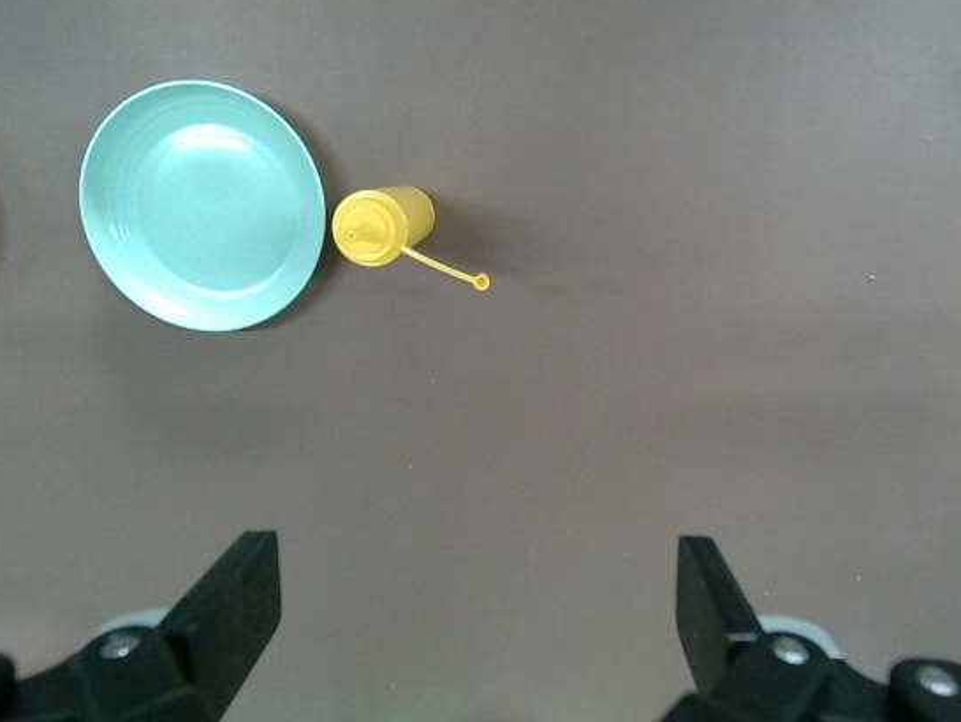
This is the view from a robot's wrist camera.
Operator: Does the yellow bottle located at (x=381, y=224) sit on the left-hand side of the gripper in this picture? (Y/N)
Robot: Y.
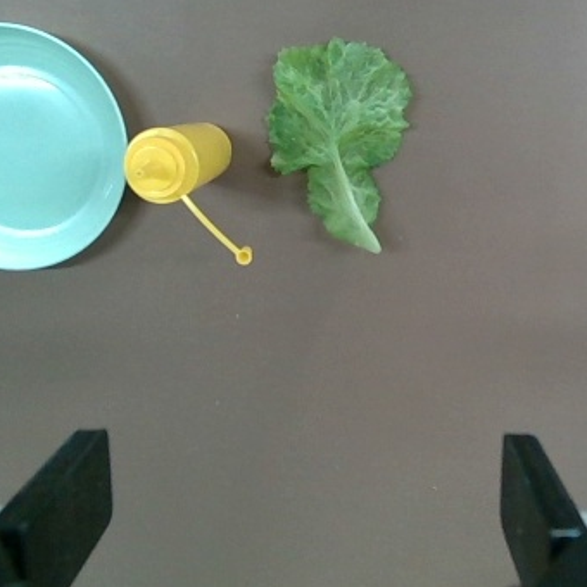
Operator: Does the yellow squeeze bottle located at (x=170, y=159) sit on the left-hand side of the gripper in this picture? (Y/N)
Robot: Y.
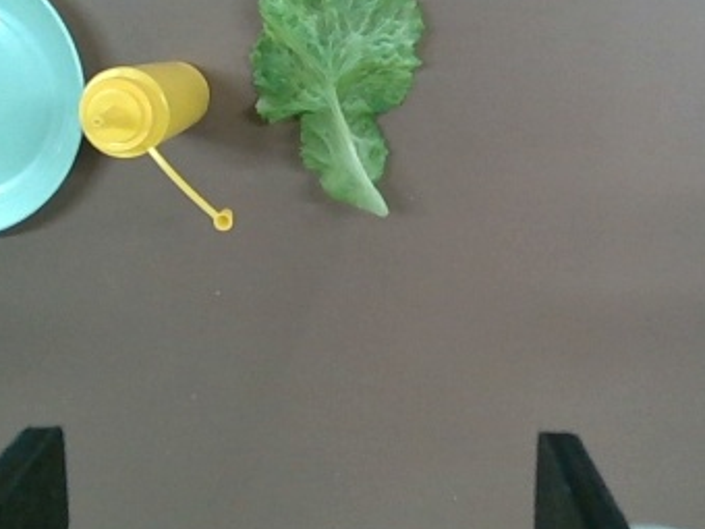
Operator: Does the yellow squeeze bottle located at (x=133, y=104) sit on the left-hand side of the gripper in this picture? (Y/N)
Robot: Y.
